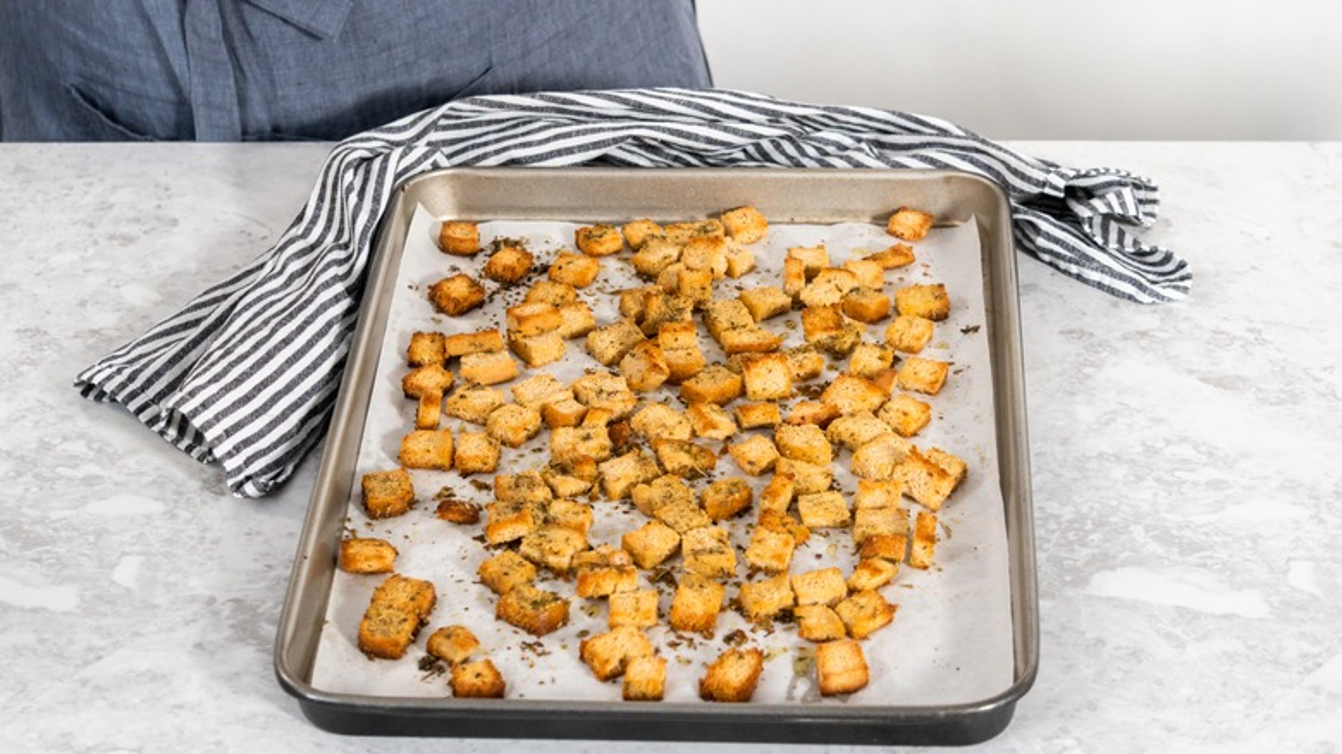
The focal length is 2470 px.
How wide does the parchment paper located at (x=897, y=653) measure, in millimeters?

roughly 290 millimeters

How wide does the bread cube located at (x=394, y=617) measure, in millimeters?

roughly 25 millimeters

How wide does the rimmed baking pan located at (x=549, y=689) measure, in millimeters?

roughly 326 millimeters

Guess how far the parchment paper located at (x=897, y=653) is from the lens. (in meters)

roughly 1.063 meters

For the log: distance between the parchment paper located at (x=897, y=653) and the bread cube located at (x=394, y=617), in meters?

roughly 0.218 meters

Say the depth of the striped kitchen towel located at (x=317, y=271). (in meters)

roughly 1.270 meters

